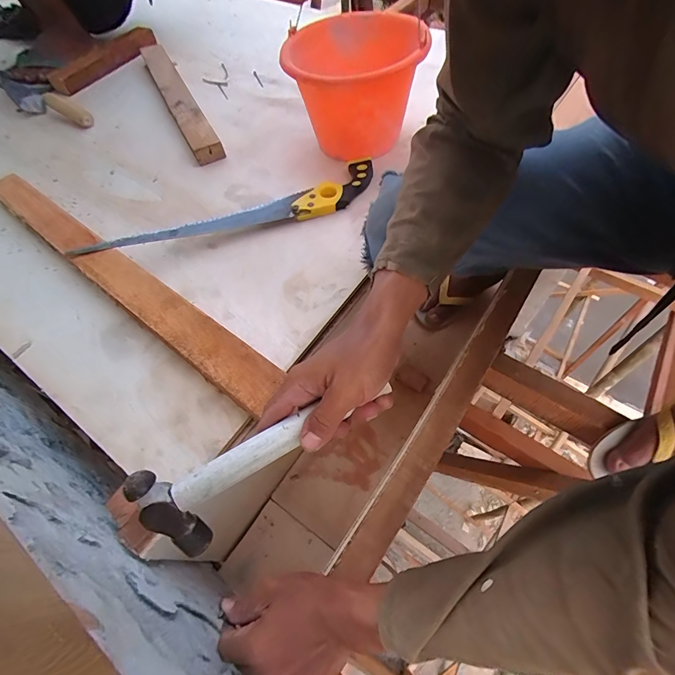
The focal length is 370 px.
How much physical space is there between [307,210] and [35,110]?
74.0cm

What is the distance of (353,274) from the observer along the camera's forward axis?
21.05 inches

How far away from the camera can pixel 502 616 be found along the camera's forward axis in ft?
0.77

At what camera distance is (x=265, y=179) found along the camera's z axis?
69.5 cm

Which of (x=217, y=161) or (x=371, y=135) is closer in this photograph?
(x=371, y=135)

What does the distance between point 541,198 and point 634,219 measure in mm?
101

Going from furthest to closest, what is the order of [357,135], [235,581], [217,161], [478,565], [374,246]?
1. [217,161]
2. [357,135]
3. [235,581]
4. [374,246]
5. [478,565]

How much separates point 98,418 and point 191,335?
152 mm

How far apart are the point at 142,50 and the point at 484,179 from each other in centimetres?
112.6

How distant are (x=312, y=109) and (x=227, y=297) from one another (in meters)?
0.33

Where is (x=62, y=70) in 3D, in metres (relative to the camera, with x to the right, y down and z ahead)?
(-0.649, -0.632, 0.868)

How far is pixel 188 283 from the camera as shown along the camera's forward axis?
1.836 ft

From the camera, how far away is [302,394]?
11.83 inches

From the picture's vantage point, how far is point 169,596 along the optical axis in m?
0.37

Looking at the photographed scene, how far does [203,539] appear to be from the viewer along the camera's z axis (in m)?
0.31

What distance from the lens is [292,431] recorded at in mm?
304

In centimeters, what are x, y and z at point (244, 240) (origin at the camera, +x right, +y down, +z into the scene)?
(-15.2, -15.8, 59.8)

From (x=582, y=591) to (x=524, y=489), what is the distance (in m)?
0.55

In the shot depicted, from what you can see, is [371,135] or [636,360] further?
[636,360]

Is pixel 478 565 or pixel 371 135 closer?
pixel 478 565

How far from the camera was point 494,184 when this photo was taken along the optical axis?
33.1 cm

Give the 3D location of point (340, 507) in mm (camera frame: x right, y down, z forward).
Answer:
(5, 289, 624)

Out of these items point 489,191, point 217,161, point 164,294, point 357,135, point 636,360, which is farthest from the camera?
point 636,360
